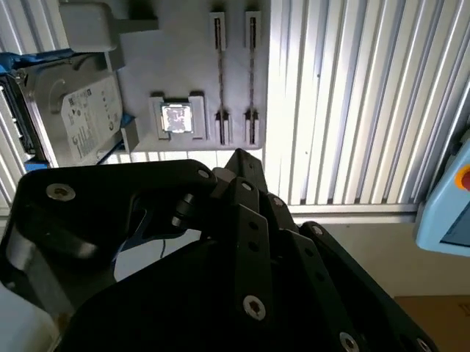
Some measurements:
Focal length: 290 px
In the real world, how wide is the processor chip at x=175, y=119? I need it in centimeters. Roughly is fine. 4 cm
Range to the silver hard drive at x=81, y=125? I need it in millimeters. 261 mm
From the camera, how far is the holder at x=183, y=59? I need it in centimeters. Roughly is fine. 32 cm
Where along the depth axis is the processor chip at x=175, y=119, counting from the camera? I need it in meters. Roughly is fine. 0.35 m
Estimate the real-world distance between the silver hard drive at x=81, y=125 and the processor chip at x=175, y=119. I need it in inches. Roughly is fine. 4 in
